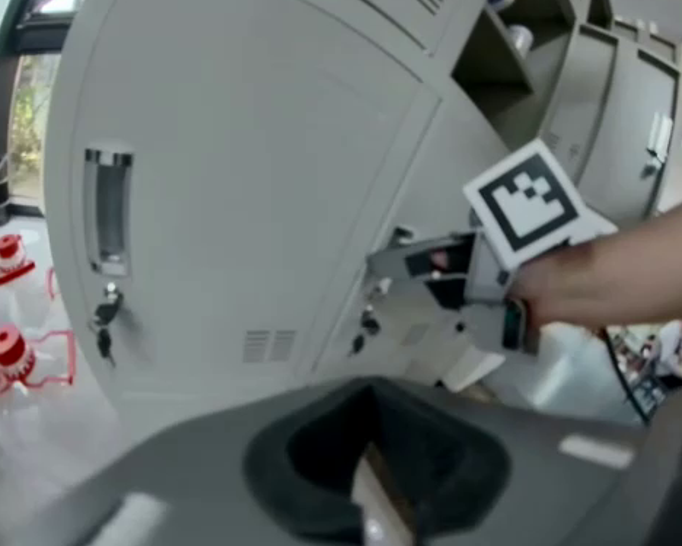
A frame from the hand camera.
**Question:** Please tell me the depth of point (532,168) as seen from the camera.
**Answer:** 10.3 cm.

**Question:** Would point (408,217) be farther from the viewpoint than point (213,195)? Yes or no?
**Answer:** Yes.

**Question:** What is the depth value of point (459,89)?
**Answer:** 17.7 cm.

**Question:** please estimate depth for point (197,379)
**Answer:** 26.1 cm.

